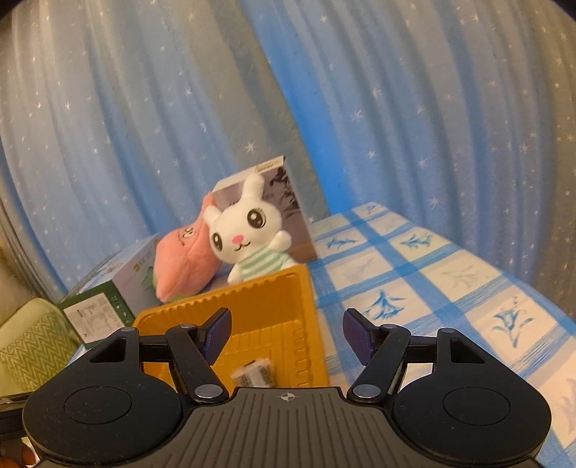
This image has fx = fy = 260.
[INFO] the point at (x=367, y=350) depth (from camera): 0.096 m
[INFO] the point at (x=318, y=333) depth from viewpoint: 0.232 m
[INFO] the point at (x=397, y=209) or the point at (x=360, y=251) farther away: The point at (x=397, y=209)
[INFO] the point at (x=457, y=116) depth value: 0.476 m
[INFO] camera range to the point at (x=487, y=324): 0.221 m
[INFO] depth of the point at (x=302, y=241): 0.469 m
